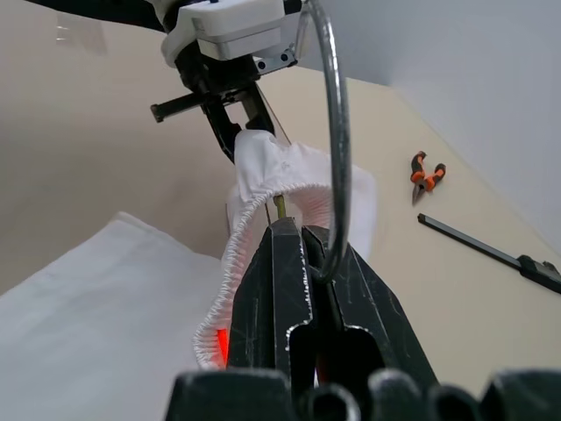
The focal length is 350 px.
**Question:** quick check: the spot at [409, 113] or the spot at [155, 284] closer to cam?
[a] the spot at [155, 284] [b] the spot at [409, 113]
**Answer:** a

**Question:** Please tell me the depth of the spot at [126, 298] as seen from the camera.
[a] 39.5 centimetres [b] 25.0 centimetres
**Answer:** b

**Question:** How far from the camera would you say the spot at [57, 354] is?
[a] 10.1 centimetres [b] 30.4 centimetres [c] 14.6 centimetres [d] 21.0 centimetres
**Answer:** d

**Question:** distance camera the spot at [181, 277]
[a] 27.6 centimetres [b] 73.2 centimetres [c] 17.0 centimetres [d] 45.0 centimetres
**Answer:** a

**Question:** Not the pixel distance, the real one: how far is the spot at [126, 298] from the spot at [181, 277]?
[a] 2.5 centimetres [b] 4.3 centimetres
**Answer:** b

**Question:** is the spot at [169, 311] closer than 44 centimetres to the camera
[a] No [b] Yes
**Answer:** b

**Question:** Range to the spot at [403, 319]?
[a] 6.1 centimetres [b] 13.3 centimetres
**Answer:** a

